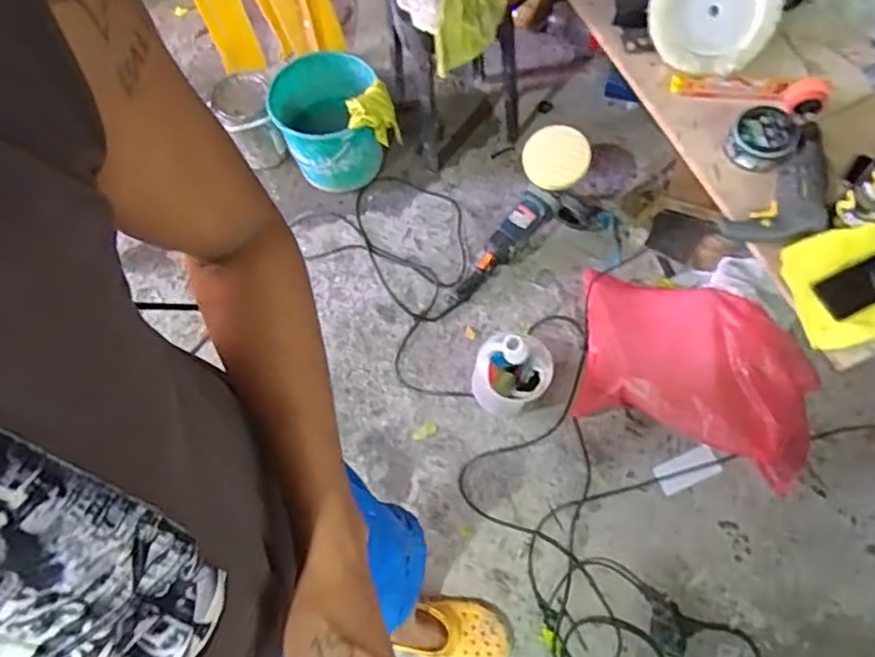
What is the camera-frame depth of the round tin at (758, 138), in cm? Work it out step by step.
Opposite edges: (726, 138), (800, 137)
True size across the line of sight ≈ 14.9 cm
Size in pixels = √((800 − 726)² + (138 − 137)²) = 74 px
Focal length ≈ 650 px
Depth = focal length × true size ÷ size in pixels = 650 × 14.9 ÷ 74 = 130.9 cm
